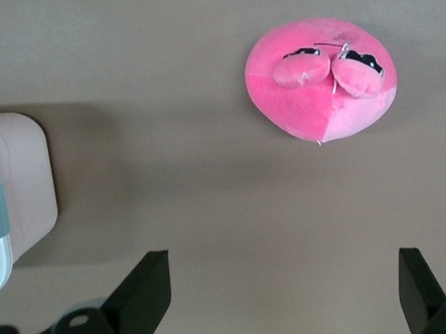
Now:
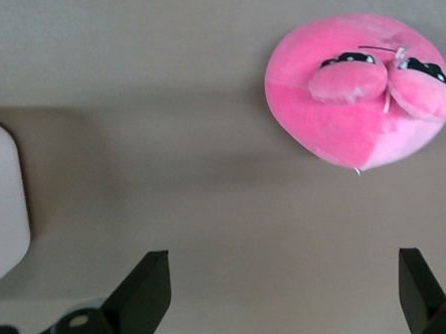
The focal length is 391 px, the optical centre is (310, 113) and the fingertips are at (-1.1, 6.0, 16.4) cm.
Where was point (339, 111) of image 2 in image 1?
[299, 93]
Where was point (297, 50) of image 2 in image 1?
[268, 48]
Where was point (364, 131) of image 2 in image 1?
[319, 108]
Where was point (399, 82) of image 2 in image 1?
[338, 69]
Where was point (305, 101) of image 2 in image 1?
[274, 87]
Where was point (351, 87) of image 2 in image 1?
[300, 72]
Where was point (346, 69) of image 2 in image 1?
[298, 60]
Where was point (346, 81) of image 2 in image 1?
[297, 68]
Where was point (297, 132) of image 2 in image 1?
[270, 112]
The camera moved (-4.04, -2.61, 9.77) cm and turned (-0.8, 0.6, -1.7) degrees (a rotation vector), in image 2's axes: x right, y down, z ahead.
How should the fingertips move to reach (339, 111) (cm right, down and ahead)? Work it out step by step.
Match in image 1: (299, 93)
Lens distortion: small
With the camera's turn undone = (299, 93) rotated by (0.8, -0.6, 1.7) degrees = (296, 87)
Parallax in x = 296 − 339 = -43 px
Pixels from centre = 296 − 310 = -14 px
Depth = (focal length × move right − pixels from centre × move ahead) ÷ parallax = (391 × (-4.04) − (-14) × 9.77) ÷ (-43) = (-1579.64 − (-136.78)) ÷ (-43) = -1442.86 ÷ (-43) = 33.6 cm
Right of the camera = (x − centre x) × depth ÷ focal length = (339 − 310) × 33.6 ÷ 391 = 2.5 cm
Down from the camera = (y − centre y) × depth ÷ focal length = (111 − 113) × 33.6 ÷ 391 = -0.2 cm
From the fingertips = (right, down, depth) − fingertips = (2.5, -0.2, 33.6) − (-1.1, 6.0, 16.4) = (3.6, -6.2, 17.2) cm
Between the fingers? no
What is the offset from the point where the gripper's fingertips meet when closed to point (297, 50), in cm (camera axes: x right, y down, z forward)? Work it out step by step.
Match in image 1: (268, 48)
Lens distortion: small
With the camera's turn undone = (268, 48) rotated by (0.8, -0.6, 1.7) degrees = (266, 41)
Parallax in x = 266 − 297 = -31 px
Pixels from centre = 266 − 310 = -44 px
Depth = (focal length × move right − pixels from centre × move ahead) ÷ parallax = (391 × (-4.04) − (-44) × 9.77) ÷ (-31) = (-1579.64 − (-429.88)) ÷ (-31) = -1149.76 ÷ (-31) = 37.1 cm
Right of the camera = (x − centre x) × depth ÷ focal length = (297 − 310) × 37.1 ÷ 391 = -1.2 cm
Down from the camera = (y − centre y) × depth ÷ focal length = (50 − 113) × 37.1 ÷ 391 = -6.0 cm
From the fingertips = (right, down, depth) − fingertips = (-1.2, -6.0, 37.1) − (-1.1, 6.0, 16.4) = (-0.1, -12.0, 20.7) cm
Between the fingers? no
